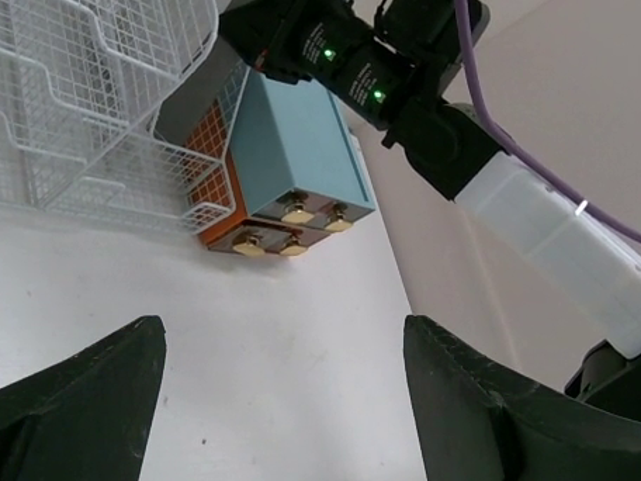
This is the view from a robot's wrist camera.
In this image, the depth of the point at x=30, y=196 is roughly 48.7 centimetres.
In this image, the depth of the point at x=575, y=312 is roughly 84.3 centimetres.
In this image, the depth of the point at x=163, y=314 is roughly 54.8 centimetres.
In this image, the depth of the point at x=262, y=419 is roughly 58.8 centimetres.
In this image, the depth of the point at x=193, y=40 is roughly 37.8 centimetres.
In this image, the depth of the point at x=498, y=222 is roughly 42.7 centimetres.
